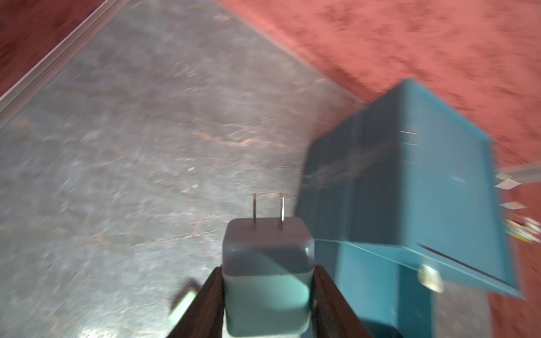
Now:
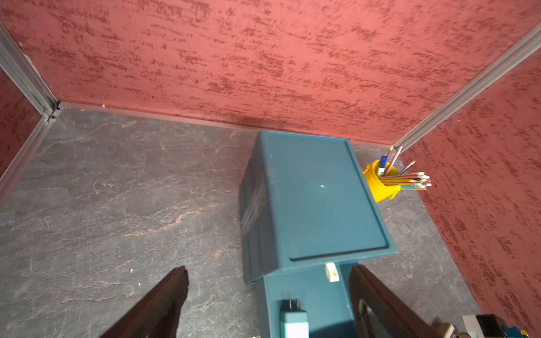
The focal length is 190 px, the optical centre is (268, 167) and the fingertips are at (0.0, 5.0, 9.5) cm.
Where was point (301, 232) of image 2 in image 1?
[425, 217]
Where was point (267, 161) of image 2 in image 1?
[410, 116]
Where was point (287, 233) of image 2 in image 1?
[416, 211]
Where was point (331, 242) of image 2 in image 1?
[451, 246]
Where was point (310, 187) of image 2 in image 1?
[446, 174]
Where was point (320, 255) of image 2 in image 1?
[442, 253]
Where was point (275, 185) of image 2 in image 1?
[415, 149]
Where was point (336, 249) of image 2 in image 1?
[455, 256]
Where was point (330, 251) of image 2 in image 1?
[450, 255]
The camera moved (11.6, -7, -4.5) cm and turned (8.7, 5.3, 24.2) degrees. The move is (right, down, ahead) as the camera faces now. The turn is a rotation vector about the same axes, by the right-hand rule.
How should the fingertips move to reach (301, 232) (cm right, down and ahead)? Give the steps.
Match in image 1: (425, 217)
Lens distortion: small
With the camera's turn undone = (425, 217) rotated by (-8.7, -5.3, -24.2) degrees = (413, 180)
Shift in x = 413 - 301 = 112 px
Pixels from centre = 413 - 268 = 145 px
Depth = (focal length * move right - pixels from centre * move ahead) / shift = (190 * 11.6 - 145 * (-4.5)) / 112 = (2204 - (-652.5)) / 112 = 2856.5 / 112 = 25.5 cm
Right of the camera ≈ 4.4 cm
Down from the camera ≈ 8.1 cm
Offset = (right, down, depth) - fingertips = (4.4, 8.1, 25.5) - (0.0, 5.0, 9.5) = (4.4, 3.1, 16.0) cm
Would the fingertips close on that exact spot? no
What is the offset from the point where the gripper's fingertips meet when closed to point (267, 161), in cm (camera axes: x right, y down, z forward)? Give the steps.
Match in image 1: (410, 116)
Lens distortion: small
With the camera's turn undone = (410, 116) rotated by (-8.7, -5.3, -24.2) degrees = (355, 103)
Shift in x = 355 - 267 = 88 px
Pixels from centre = 355 - 268 = 87 px
Depth = (focal length * move right - pixels from centre * move ahead) / shift = (190 * 11.6 - 87 * (-4.5)) / 88 = (2204 - (-391.5)) / 88 = 2595.5 / 88 = 29.5 cm
Right of the camera = (x - centre x) * depth / focal length = (267 - 268) * 29.5 / 190 = -0.2 cm
Down from the camera = (y - centre y) * depth / focal length = (161 - 167) * 29.5 / 190 = -0.9 cm
Offset = (right, down, depth) - fingertips = (-0.2, -0.9, 29.5) - (0.0, 5.0, 9.5) = (-0.2, -5.9, 20.0) cm
Would the fingertips close on that exact spot? no
